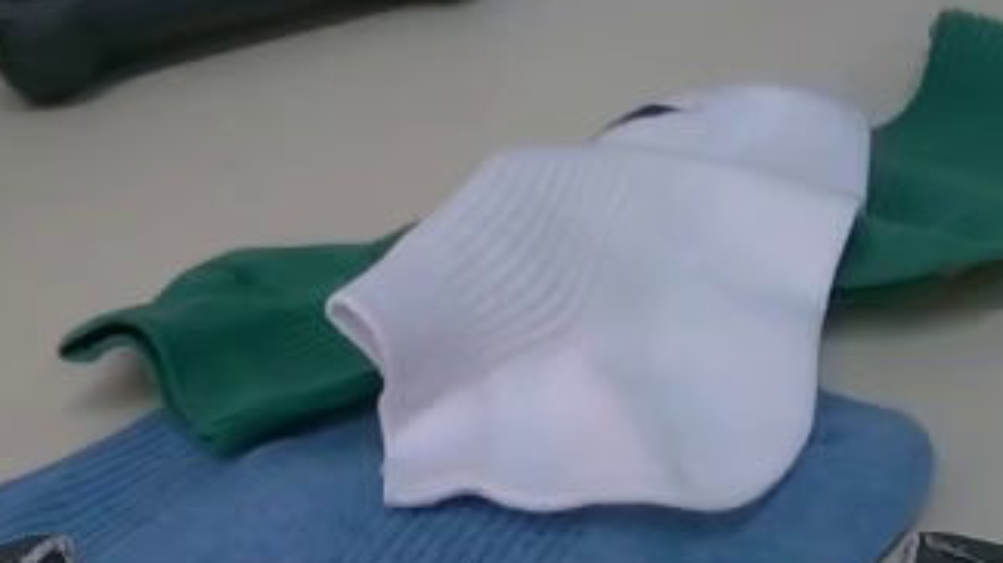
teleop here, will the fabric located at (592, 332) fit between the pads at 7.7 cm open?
no
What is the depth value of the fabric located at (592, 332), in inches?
9.4
